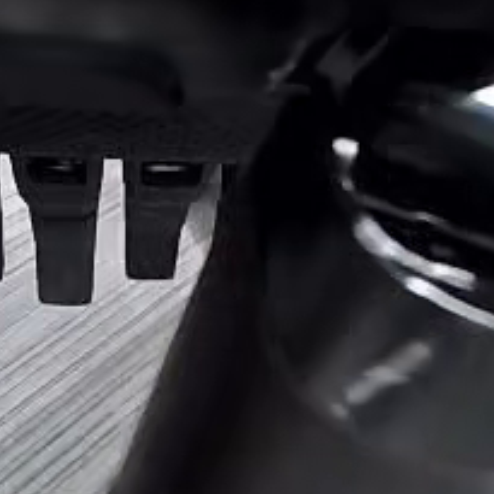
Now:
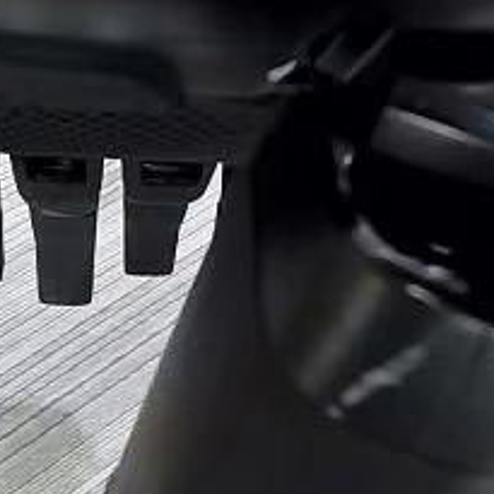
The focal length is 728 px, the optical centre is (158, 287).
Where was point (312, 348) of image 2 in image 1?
on the gripper
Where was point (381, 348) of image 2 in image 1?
on the gripper
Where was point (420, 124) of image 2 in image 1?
moved
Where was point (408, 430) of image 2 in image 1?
on the gripper
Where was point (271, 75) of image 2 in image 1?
on the gripper
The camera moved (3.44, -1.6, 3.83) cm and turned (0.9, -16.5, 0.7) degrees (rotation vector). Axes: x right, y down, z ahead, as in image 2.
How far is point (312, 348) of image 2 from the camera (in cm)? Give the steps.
Same point in image 1: it moves with the camera, so can't triangulate
Depth by eye ≈ 7.6 cm
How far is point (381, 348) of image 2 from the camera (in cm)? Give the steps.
Same point in image 1: it moves with the camera, so can't triangulate
Depth by eye ≈ 7.3 cm
